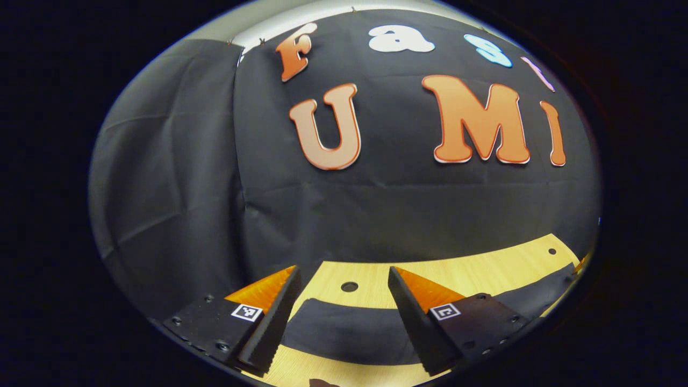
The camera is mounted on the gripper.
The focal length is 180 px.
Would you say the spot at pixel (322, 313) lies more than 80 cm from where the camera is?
No

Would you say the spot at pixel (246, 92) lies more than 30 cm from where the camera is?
Yes

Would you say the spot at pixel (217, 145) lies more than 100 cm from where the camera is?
No

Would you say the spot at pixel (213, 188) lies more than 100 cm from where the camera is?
No

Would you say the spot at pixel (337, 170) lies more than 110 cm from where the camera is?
No

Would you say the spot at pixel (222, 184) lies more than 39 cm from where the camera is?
Yes

